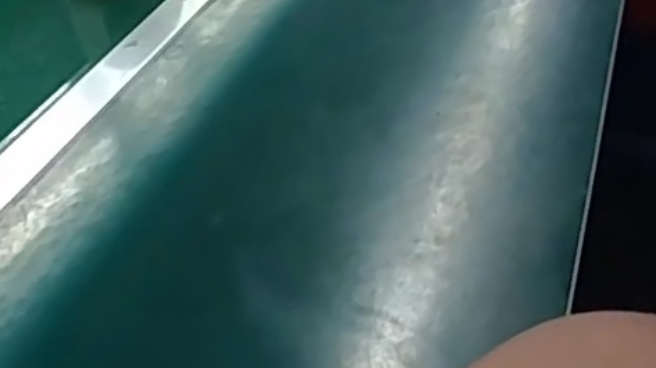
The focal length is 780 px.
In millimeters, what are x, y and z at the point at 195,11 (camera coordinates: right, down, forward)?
(-118, -153, 679)

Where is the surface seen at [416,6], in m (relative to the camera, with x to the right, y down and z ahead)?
(0.077, -0.155, 0.673)

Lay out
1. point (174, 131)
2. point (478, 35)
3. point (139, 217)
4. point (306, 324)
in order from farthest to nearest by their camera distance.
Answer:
point (478, 35) > point (174, 131) > point (139, 217) > point (306, 324)

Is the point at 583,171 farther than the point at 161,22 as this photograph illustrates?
No

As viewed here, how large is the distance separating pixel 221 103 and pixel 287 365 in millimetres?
238

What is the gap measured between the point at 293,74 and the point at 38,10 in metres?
0.27

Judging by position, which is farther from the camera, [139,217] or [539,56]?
[539,56]

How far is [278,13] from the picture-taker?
66.4 cm

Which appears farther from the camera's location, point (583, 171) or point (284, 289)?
point (583, 171)

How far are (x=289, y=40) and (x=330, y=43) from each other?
33mm

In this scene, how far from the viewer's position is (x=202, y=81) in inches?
23.58

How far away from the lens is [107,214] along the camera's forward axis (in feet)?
1.63

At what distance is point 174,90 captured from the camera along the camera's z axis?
0.59 m

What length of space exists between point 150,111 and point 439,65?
226mm

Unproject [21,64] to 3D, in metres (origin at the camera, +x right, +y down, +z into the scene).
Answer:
(-0.253, -0.098, 0.632)

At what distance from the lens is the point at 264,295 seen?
1.465 feet

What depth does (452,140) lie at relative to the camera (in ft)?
1.76

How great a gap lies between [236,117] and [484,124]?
0.18 m

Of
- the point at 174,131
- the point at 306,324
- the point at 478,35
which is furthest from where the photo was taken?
the point at 478,35

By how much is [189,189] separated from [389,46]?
0.723 ft

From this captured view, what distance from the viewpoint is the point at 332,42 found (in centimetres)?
63.5

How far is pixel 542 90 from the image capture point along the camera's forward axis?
1.883 ft

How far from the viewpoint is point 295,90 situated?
591mm
